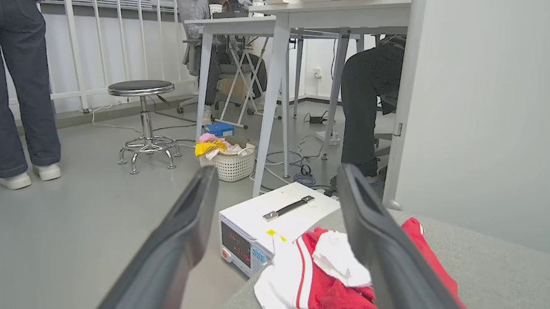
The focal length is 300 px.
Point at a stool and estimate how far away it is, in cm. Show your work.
Location: (151, 144)
Edge pixels: (139, 80), (149, 154)
Size in the image = sqrt((149 - 139)^2 + (154 - 80)^2) = 75 px
Physical size: about 41.5 cm
Depth = focal length * physical size / size in the image = 300 * 41.5 / 75 = 166.0 cm
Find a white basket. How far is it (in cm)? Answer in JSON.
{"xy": [233, 166], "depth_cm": 144.5}
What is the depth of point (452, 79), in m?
0.629
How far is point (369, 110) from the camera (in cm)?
123.3
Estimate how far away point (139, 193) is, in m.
1.443
